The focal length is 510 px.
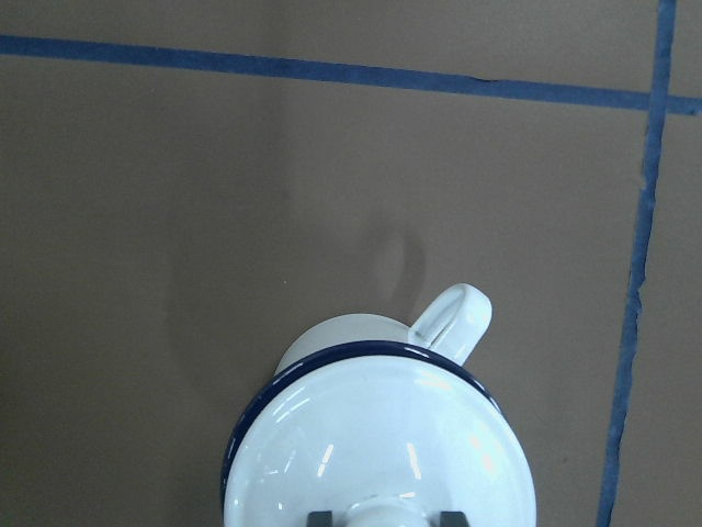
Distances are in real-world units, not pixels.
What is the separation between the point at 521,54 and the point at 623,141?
0.07 m

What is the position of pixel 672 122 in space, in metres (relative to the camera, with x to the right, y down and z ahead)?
(0.175, -0.078, 0.276)

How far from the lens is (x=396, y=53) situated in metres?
0.27

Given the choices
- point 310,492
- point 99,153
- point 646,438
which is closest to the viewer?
point 310,492

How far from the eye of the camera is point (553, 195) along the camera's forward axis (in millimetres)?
278

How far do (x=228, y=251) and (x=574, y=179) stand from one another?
0.630ft

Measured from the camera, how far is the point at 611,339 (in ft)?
0.94

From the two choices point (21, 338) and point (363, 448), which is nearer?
point (363, 448)

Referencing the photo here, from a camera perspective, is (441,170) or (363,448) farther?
(441,170)

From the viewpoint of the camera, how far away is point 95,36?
265 mm

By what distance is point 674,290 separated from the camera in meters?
0.28

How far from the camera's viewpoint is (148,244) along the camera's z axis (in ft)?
0.90

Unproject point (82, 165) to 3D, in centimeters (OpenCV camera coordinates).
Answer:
(-14.3, -5.3, 27.0)

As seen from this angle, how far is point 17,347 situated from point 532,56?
0.32 m

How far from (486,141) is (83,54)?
217mm

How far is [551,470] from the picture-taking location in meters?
0.29

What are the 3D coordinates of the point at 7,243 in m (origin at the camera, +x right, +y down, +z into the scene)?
(-0.185, -0.012, 0.272)

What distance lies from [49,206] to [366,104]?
0.18m

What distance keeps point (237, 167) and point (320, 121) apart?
5.1 centimetres

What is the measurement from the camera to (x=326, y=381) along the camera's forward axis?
0.17 meters

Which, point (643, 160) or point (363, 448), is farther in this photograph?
point (643, 160)

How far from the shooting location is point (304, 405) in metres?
0.17

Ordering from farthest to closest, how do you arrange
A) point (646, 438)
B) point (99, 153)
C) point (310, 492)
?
point (646, 438) > point (99, 153) > point (310, 492)
